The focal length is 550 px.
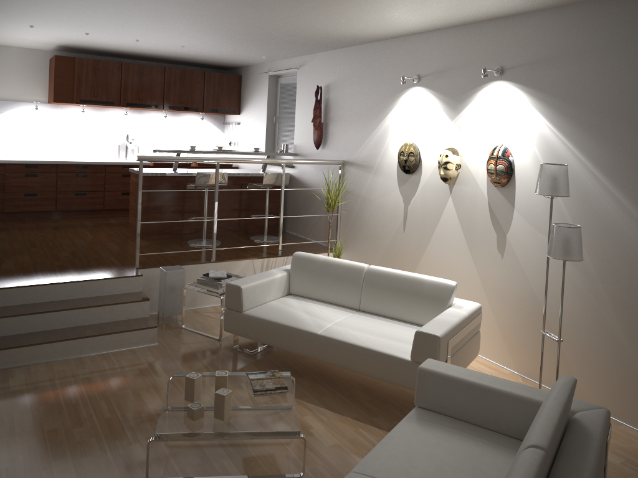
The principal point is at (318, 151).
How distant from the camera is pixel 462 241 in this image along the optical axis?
4.73 meters

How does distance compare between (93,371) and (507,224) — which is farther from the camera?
(507,224)

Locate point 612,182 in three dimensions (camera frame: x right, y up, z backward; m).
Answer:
(1.95, -0.20, -3.64)

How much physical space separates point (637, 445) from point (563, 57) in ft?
8.36

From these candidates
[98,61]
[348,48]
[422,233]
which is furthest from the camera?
[98,61]

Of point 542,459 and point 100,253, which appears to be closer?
point 542,459

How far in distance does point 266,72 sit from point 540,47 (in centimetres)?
441

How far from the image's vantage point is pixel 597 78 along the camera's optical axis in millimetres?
3740

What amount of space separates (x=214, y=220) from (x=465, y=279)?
2.47 metres

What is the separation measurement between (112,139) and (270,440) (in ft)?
20.4

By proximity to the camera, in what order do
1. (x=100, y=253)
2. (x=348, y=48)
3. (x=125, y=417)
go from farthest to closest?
(x=348, y=48), (x=100, y=253), (x=125, y=417)

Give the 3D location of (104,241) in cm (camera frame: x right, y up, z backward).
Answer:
(-243, -101, -619)

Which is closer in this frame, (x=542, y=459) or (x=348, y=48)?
(x=542, y=459)

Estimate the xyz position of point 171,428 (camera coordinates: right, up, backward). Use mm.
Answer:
(-748, -1401, -2759)

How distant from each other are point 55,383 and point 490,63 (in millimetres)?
4036

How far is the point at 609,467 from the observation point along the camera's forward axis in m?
3.04

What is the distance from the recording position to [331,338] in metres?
3.77

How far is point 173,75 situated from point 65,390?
5.32 metres

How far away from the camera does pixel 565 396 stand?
2.25 m

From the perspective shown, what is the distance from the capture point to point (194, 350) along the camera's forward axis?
14.4 feet

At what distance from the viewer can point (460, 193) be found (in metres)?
4.76

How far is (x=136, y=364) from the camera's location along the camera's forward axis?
160 inches

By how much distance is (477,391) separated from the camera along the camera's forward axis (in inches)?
106
